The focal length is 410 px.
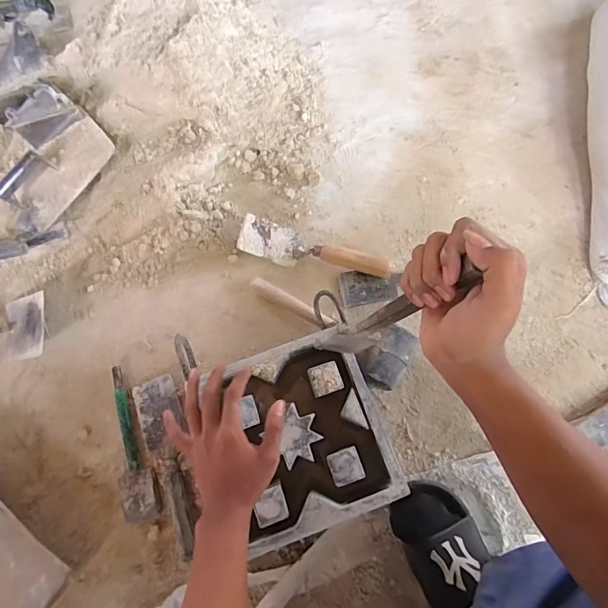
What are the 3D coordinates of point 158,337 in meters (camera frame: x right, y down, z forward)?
(-0.254, 0.059, 0.712)

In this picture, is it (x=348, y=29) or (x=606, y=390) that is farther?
(x=348, y=29)

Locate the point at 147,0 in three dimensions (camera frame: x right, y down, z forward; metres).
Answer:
(-0.300, -0.581, 0.784)

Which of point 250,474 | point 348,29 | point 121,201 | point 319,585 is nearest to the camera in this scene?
point 250,474

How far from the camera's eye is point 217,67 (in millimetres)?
758

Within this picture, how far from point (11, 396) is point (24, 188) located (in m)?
0.381

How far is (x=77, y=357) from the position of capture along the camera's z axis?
71.0 centimetres

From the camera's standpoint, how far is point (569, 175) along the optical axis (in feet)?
2.535

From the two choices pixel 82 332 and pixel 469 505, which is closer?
pixel 469 505

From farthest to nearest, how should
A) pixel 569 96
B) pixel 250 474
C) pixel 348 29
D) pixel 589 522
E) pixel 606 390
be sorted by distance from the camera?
pixel 348 29
pixel 569 96
pixel 606 390
pixel 250 474
pixel 589 522

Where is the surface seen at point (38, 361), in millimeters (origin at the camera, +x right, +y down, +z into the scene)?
(-461, 101, 713)

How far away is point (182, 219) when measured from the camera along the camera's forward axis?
2.428ft

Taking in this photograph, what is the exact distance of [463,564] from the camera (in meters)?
0.522

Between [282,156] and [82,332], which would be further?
[282,156]

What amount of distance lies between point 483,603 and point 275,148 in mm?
789

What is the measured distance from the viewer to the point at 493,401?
304 millimetres

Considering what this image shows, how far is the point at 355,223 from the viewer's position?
0.765 meters

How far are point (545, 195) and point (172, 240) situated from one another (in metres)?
0.696

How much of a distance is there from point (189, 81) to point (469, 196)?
554 millimetres

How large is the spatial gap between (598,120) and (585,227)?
219mm

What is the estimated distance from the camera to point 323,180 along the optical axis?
2.620 ft

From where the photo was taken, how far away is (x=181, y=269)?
74.9 centimetres

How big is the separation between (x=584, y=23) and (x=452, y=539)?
104.7 cm
